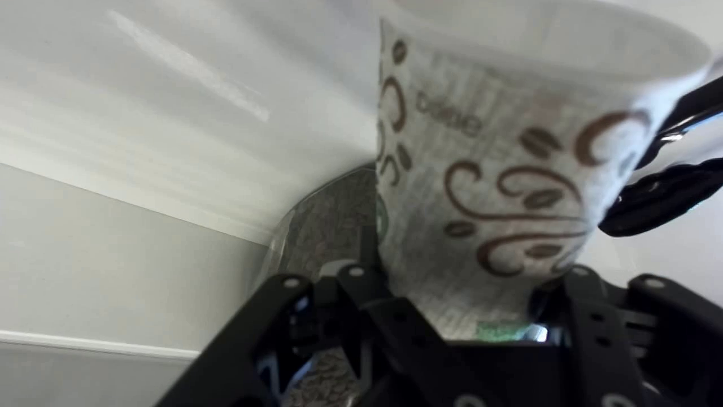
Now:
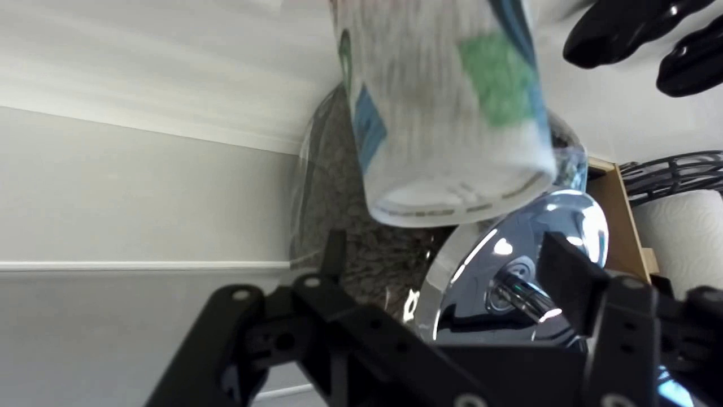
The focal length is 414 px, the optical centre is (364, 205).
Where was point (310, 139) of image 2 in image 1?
[288, 232]
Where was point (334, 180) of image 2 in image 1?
[309, 274]
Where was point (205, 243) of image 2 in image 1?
[151, 328]
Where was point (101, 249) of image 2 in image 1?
[32, 322]
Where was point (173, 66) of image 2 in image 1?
[168, 143]
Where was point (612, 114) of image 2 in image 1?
hidden
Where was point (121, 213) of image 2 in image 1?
[66, 283]
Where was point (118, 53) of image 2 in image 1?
[118, 123]
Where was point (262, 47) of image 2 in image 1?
[263, 139]
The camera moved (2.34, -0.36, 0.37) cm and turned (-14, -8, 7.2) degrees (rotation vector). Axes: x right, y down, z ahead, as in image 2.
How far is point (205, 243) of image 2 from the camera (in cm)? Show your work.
Match in image 1: (151, 328)
Lens distortion: small
Corrected for the turn = (151, 328) rotated by (14, 8, -7.2) degrees = (236, 239)
Disparity in x = 236 − 205 = 31 px
Pixels from centre = 236 − 364 = -128 px
Depth = (focal length × move right − pixels from centre × move ahead) ÷ disparity = (414 × 2.34 − (-128) × 0.37) ÷ 31 = (968.76 − (-47.36)) ÷ 31 = 1016.12 ÷ 31 = 32.8 cm
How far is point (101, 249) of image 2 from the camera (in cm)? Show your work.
Match in image 1: (32, 322)
Lens distortion: small
Corrected for the turn = (32, 322) rotated by (14, 8, -7.2) degrees = (138, 244)
Disparity in x = 138 − 101 = 37 px
Pixels from centre = 138 − 364 = -226 px
Depth = (focal length × move right − pixels from centre × move ahead) ÷ disparity = (414 × 2.34 − (-226) × 0.37) ÷ 37 = (968.76 − (-83.62)) ÷ 37 = 1052.38 ÷ 37 = 28.4 cm
